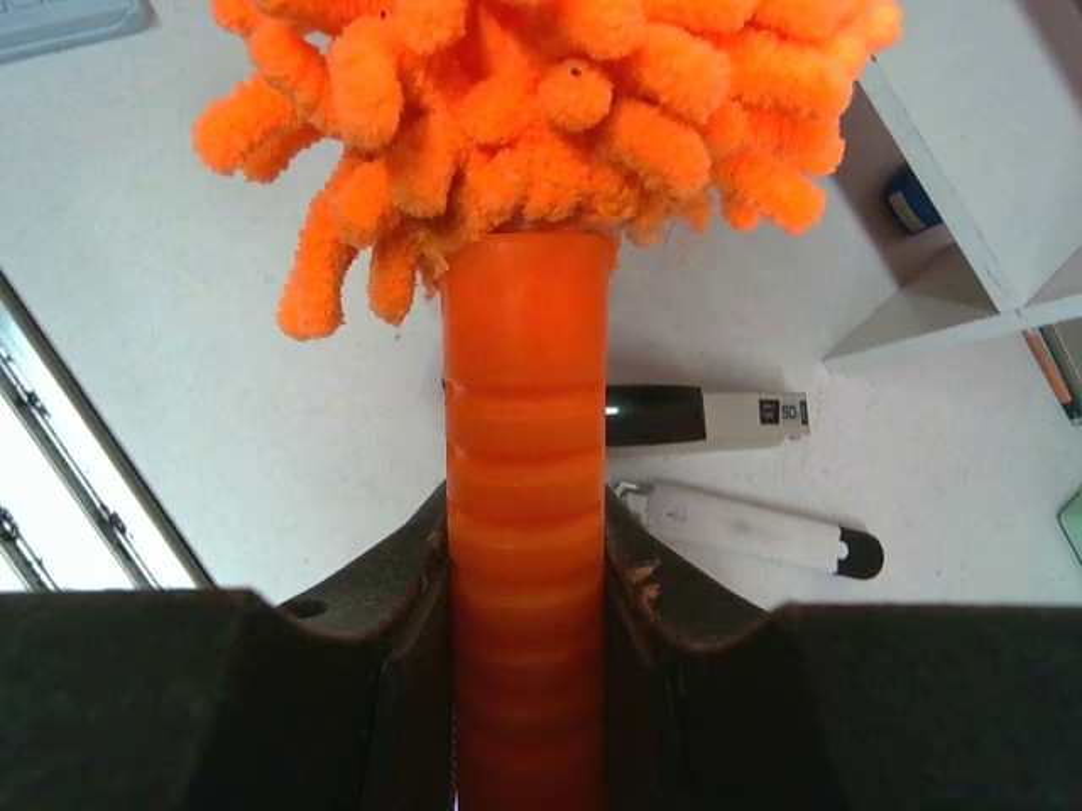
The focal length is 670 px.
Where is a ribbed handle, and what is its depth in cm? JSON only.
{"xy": [524, 294], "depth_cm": 8.5}
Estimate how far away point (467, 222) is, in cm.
8.1
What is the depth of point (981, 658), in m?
0.033
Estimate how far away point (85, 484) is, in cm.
26.9
